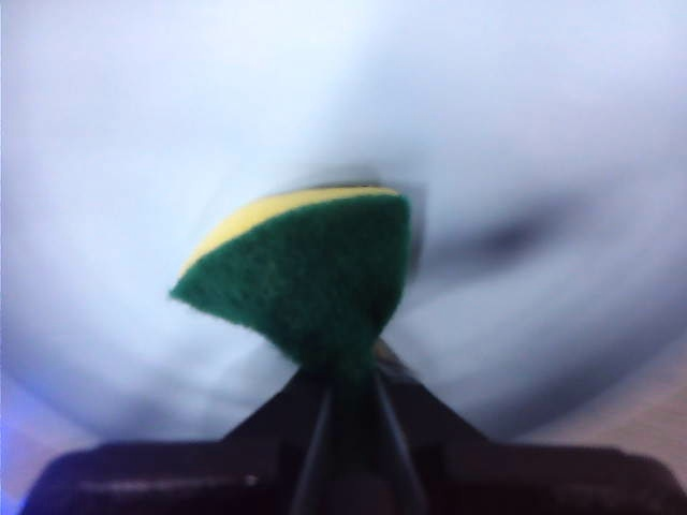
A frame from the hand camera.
The sponge located at (311, 278) and the spot at pixel (367, 181): which one is nearer to the camera?
sponge located at (311, 278)

what is distance of the plate located at (322, 98) to the camera
Measure in centimetres.
12.9

Next, the distance between the spot at pixel (377, 395) and the sponge located at (311, 278). Measure in centimetres.
3.1

camera to the spot at pixel (127, 309) distance pls
Measure in centimetres.
15.3

what is distance of the spot at pixel (377, 395) to the camera
Measure in centimetres.
9.8

What is the Euclidean distance between the plate located at (322, 98) and the spot at pixel (304, 122), in centimetres?
0.8

Guess how far the spot at pixel (116, 474) is from the lens. Measure in centimetres.
5.3

Estimate the real-world distance between the spot at pixel (542, 217) and the spot at pixel (367, 181). Measure in centimetres.
5.5

